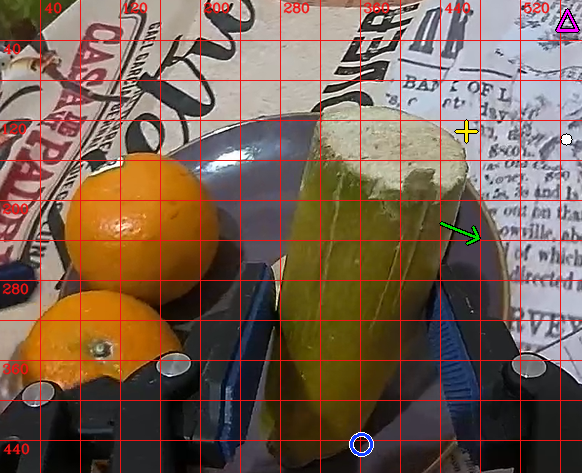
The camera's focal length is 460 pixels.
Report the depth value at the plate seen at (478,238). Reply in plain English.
The plate seen at (478,238) sits about 16.5 centimeters away.

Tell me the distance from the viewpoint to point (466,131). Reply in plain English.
That's 21.8 centimeters.

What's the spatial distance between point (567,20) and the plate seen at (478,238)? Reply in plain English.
Just about 17.5 centimeters.

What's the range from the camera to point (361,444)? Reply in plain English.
Approximately 14.4 centimeters.

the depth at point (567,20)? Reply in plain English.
22.4 centimeters from the camera.

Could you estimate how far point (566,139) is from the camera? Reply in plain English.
Approximately 19.2 centimeters.

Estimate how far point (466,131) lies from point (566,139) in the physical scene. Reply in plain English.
They're about 5.2 centimeters apart.

